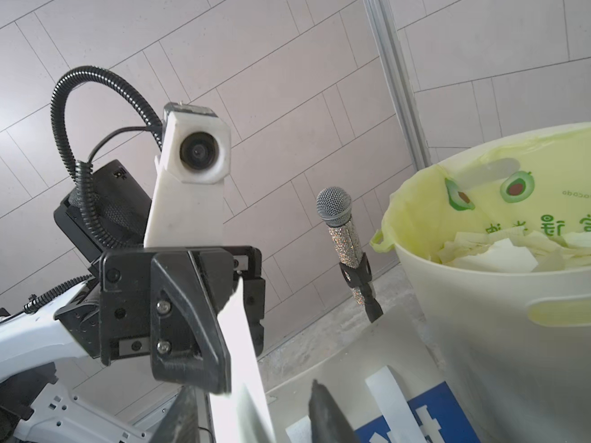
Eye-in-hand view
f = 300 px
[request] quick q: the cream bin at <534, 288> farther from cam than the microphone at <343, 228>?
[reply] nope
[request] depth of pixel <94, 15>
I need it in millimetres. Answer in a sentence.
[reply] The z-distance from the camera to pixel <94, 15> is 521 millimetres.
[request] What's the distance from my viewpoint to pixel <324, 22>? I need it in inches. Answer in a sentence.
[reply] The depth of pixel <324, 22> is 26.7 inches.
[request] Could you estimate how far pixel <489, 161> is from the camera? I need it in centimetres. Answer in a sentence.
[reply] Pixel <489, 161> sits 46.4 centimetres from the camera.
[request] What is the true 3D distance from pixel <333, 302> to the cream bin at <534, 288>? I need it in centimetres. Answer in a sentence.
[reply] Measured point to point, pixel <333, 302> and the cream bin at <534, 288> are 61.9 centimetres apart.
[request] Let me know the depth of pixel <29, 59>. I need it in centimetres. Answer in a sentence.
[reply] From the viewpoint of this photo, pixel <29, 59> is 49.6 centimetres away.
